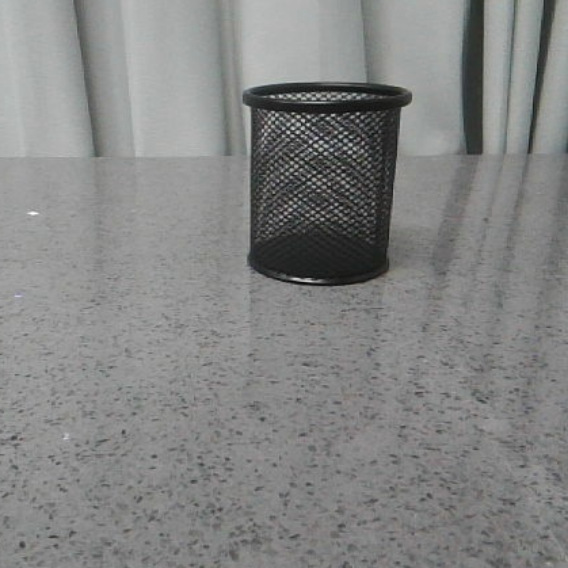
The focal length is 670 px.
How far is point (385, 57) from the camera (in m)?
0.690
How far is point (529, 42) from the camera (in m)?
0.650
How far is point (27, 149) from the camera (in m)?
0.679
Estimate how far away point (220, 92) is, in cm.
67.2
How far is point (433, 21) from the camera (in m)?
0.661
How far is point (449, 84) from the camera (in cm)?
68.2
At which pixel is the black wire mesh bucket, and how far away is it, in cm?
(320, 170), 33.4 cm
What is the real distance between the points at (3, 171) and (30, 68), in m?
0.126
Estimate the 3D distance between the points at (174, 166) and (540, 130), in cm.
38.4
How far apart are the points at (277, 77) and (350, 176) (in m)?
0.357
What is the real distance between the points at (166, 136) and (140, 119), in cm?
3.0
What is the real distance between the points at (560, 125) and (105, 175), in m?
0.482
